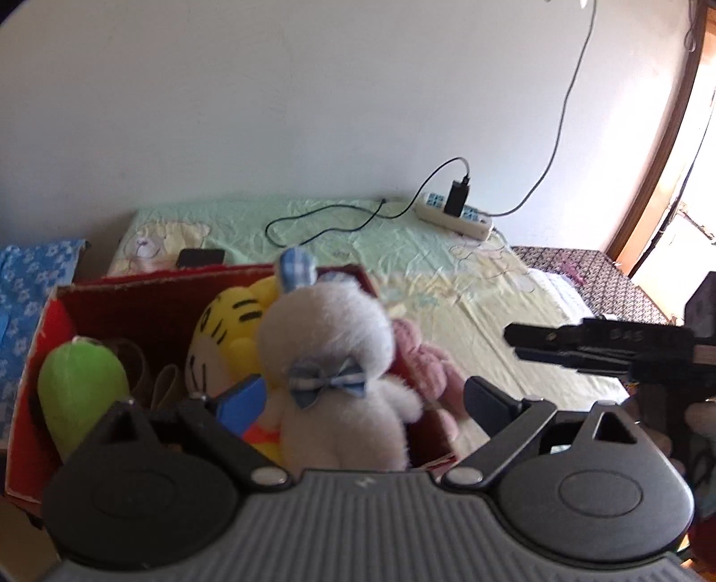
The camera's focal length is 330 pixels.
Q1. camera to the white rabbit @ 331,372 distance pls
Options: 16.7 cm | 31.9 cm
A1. 16.7 cm

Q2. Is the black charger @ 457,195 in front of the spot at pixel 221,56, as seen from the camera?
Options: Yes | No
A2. No

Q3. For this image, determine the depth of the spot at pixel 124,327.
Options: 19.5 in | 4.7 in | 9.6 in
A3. 9.6 in

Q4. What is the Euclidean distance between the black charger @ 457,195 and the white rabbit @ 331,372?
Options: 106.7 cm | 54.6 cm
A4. 54.6 cm

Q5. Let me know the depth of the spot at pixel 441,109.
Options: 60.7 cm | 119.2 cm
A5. 60.7 cm

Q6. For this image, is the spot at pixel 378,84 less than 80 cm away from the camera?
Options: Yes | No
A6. Yes

